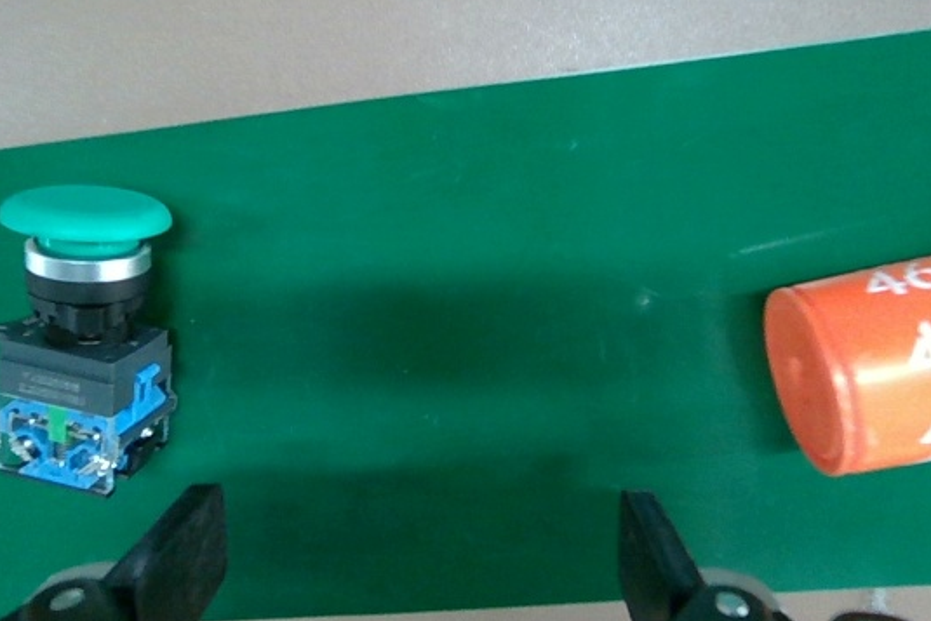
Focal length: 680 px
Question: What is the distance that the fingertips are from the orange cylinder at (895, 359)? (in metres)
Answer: 0.11

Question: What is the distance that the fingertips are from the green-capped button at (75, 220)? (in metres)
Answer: 0.11

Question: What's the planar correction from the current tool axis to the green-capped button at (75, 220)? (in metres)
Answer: left 0.09 / up 0.07

